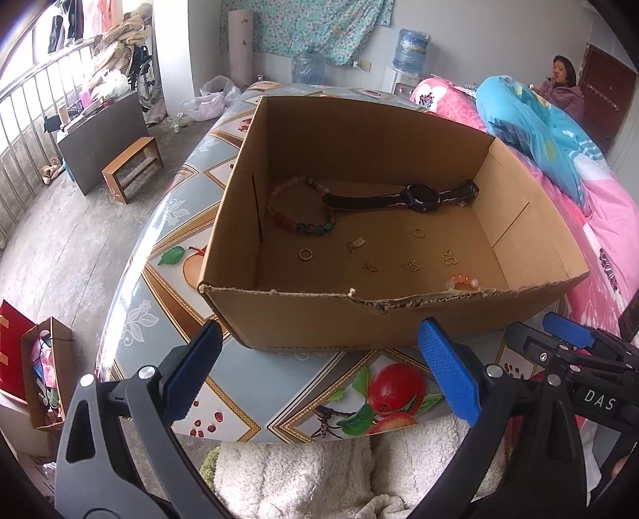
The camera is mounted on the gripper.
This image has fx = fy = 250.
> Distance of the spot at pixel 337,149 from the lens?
27.0 cm
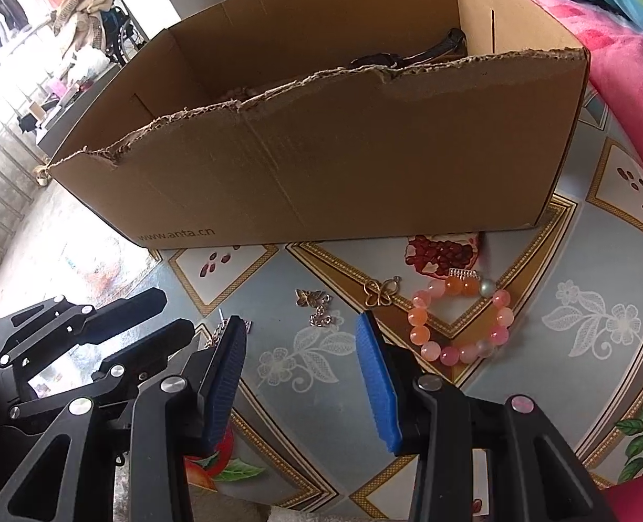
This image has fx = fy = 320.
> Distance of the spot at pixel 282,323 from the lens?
18.4 cm
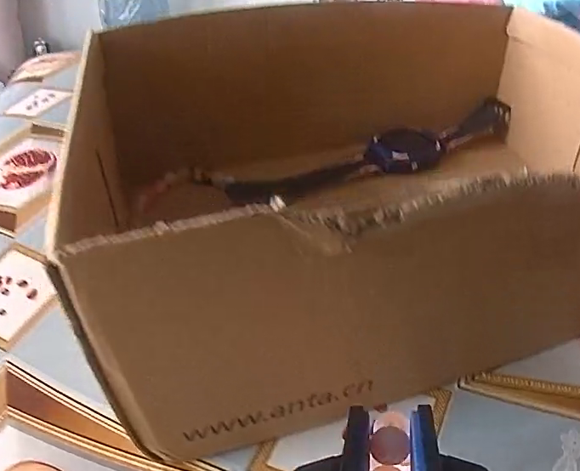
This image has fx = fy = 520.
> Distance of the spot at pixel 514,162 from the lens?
36.8 cm
